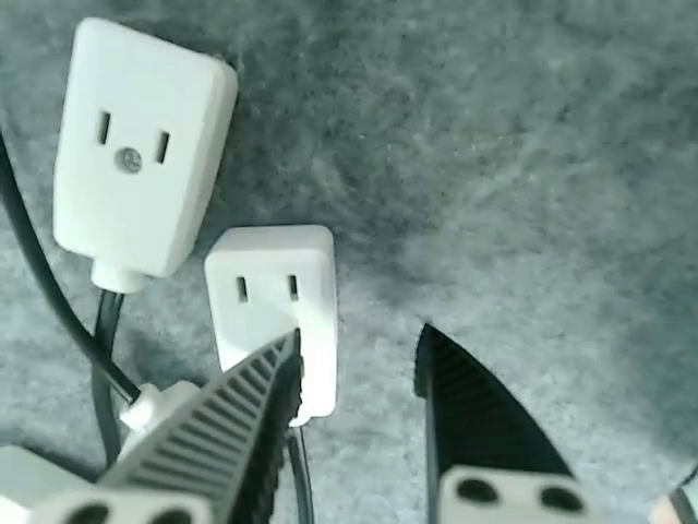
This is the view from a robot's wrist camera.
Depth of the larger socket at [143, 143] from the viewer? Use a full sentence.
From the viewpoint of this photo, the larger socket at [143, 143] is 11.0 centimetres away.
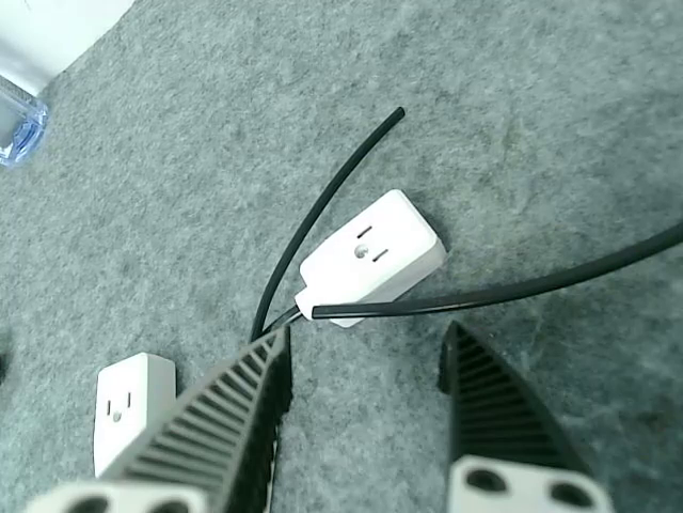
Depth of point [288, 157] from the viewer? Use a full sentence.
From the viewpoint of this photo, point [288, 157] is 23.8 centimetres away.
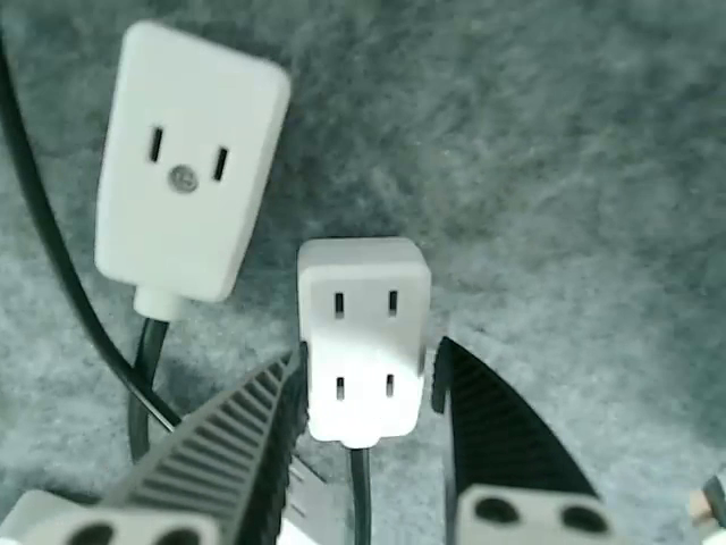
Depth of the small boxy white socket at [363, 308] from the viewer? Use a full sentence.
From the viewpoint of this photo, the small boxy white socket at [363, 308] is 11.8 centimetres away.
